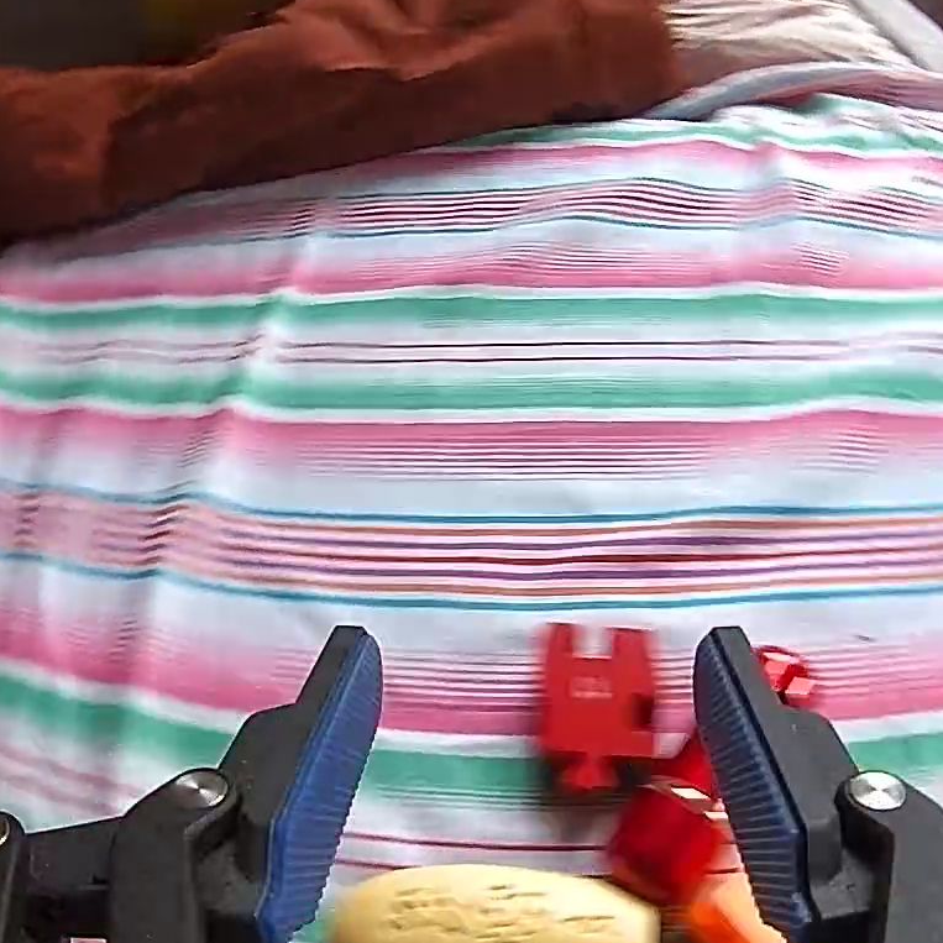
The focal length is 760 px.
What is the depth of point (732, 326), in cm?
28.6
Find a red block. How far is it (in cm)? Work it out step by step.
Location: (597, 707)
Endpoints: (542, 708), (654, 711)
Size in pixels = sqrt((654 - 542)^2 + (711 - 708)^2) = 112 px
Actual size ≈ 2.9 cm
Depth = focal length * actual size / size in pixels = 760 * 2.9 / 112 = 19.7 cm
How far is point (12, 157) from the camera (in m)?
0.326
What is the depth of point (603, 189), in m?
0.341
